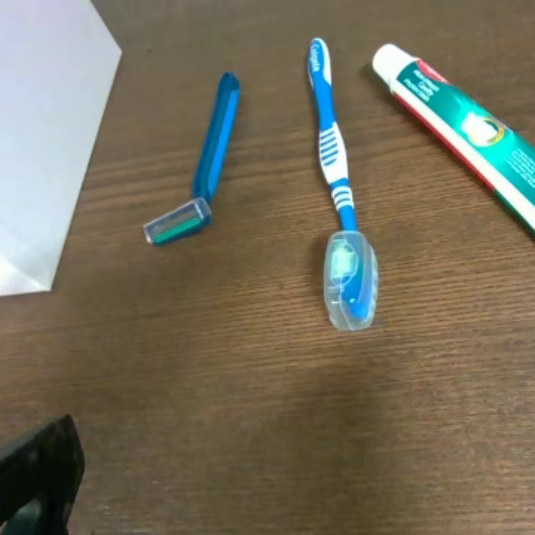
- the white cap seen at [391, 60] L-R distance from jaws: Right 0.039 meters.
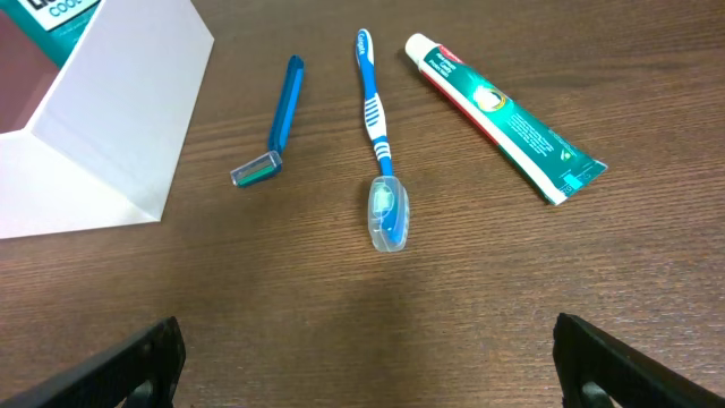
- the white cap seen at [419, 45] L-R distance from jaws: Right 0.039 meters.
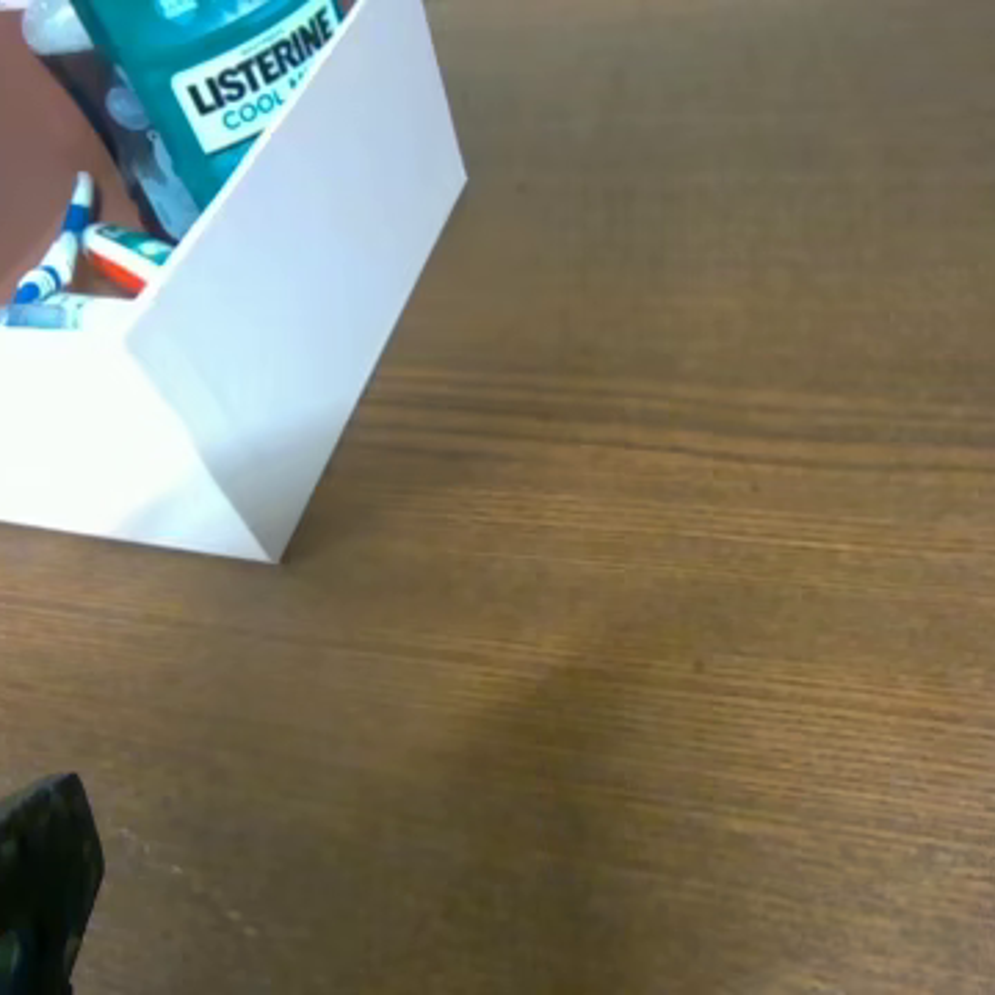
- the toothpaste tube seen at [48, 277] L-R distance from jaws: Left 0.178 meters.
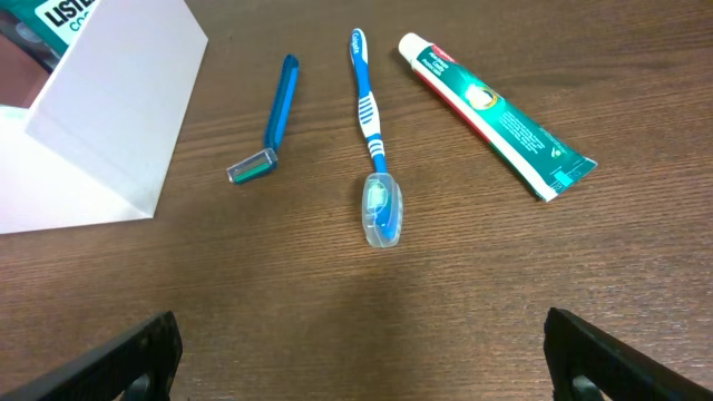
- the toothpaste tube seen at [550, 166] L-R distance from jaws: Right 0.104 meters.
